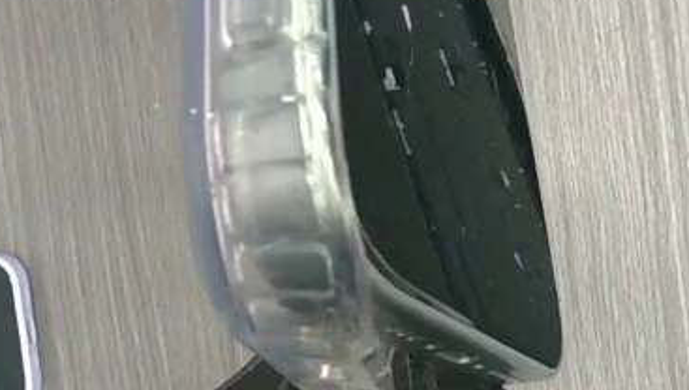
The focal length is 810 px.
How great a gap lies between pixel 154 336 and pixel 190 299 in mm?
25

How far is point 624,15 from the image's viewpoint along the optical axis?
1.120 ft

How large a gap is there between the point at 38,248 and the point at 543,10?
257mm

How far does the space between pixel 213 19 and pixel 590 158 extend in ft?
0.963

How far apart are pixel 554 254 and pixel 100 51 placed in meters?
0.227

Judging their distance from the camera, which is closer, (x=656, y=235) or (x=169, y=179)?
(x=656, y=235)

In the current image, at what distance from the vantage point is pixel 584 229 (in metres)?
0.344

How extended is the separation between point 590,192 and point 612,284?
0.041 metres

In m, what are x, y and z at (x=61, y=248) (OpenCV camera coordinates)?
(-0.133, 0.025, 0.387)

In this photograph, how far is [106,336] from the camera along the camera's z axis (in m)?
0.383

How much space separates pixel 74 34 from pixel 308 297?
1.112ft

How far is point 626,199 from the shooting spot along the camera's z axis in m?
0.341

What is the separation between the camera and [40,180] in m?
0.389

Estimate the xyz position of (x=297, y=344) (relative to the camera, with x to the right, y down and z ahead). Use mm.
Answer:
(-5, 16, 87)

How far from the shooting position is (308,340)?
87 millimetres

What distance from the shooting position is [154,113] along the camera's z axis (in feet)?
1.243

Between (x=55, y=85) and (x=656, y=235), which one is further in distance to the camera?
(x=55, y=85)

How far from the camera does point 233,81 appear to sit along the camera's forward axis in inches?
2.97

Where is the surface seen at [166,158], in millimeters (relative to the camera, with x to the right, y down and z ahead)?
(-81, -17, 378)

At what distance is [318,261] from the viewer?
0.261ft
